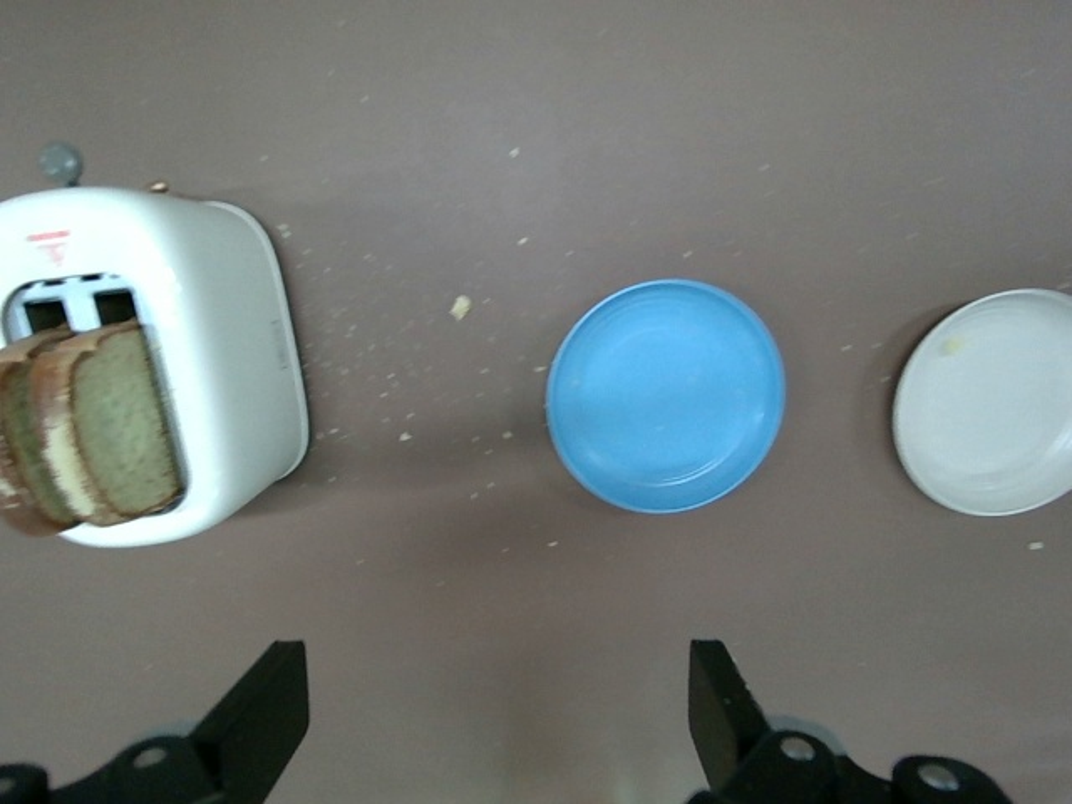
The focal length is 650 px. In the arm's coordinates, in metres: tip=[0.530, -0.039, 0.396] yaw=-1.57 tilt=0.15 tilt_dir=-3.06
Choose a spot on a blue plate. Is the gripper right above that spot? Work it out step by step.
Blue plate: pixel (667, 381)
Where the gripper would land: (523, 373)
Offset right in the image: about 0.122 m
Offset up in the image: about -0.008 m
Image right, in the arm's axes = (cos(yaw), sin(yaw)) = (cos(-1.57), sin(-1.57)) = (0.001, -1.000)
Image up, in the arm's axes = (-sin(yaw), cos(yaw)) = (1.000, 0.001)
Move = offset right * image right + offset up * image up = 0.122 * (0.001, -1.000) + (-0.008) * (1.000, 0.001) = (-0.008, -0.122) m
Goal = tip + move = (0.530, -0.039) + (-0.008, -0.122) = (0.522, -0.161) m
Distance to move = sqrt((-0.008)^2 + (-0.122)^2) = 0.122 m
Lined up (within 0.02 m)? 0.122 >= 0.02, so no
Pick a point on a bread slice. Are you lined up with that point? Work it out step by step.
Bread slice: pixel (109, 453)
Where the gripper would land: (523, 373)
Offset right in the image: about -0.222 m
Offset up in the image: about -0.001 m
Image right, in the arm's axes = (cos(yaw), sin(yaw)) = (cos(-1.57), sin(-1.57)) = (0.001, -1.000)
Image up, in the arm's axes = (-sin(yaw), cos(yaw)) = (1.000, 0.001)
Move = offset right * image right + offset up * image up = -0.222 * (0.001, -1.000) + (-0.001) * (1.000, 0.001) = (-0.001, 0.222) m
Goal = tip + move = (0.530, -0.039) + (-0.001, 0.222) = (0.529, 0.183) m
Distance to move = sqrt((-0.001)^2 + 0.222^2) = 0.222 m
Lined up (within 0.02 m)? 0.222 >= 0.02, so no
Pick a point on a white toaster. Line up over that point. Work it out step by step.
White toaster: pixel (91, 255)
Where the gripper would land: (523, 373)
Offset right in the image: about -0.247 m
Offset up in the image: about 0.104 m
Image right, in the arm's axes = (cos(yaw), sin(yaw)) = (cos(-1.57), sin(-1.57)) = (0.001, -1.000)
Image up, in the arm's axes = (-sin(yaw), cos(yaw)) = (1.000, 0.001)
Move = offset right * image right + offset up * image up = -0.247 * (0.001, -1.000) + 0.104 * (1.000, 0.001) = (0.104, 0.247) m
Goal = tip + move = (0.530, -0.039) + (0.104, 0.247) = (0.634, 0.208) m
Distance to move = sqrt(0.104^2 + 0.247^2) = 0.268 m
Lined up already (within 0.02 m)? 0.268 >= 0.02, so no
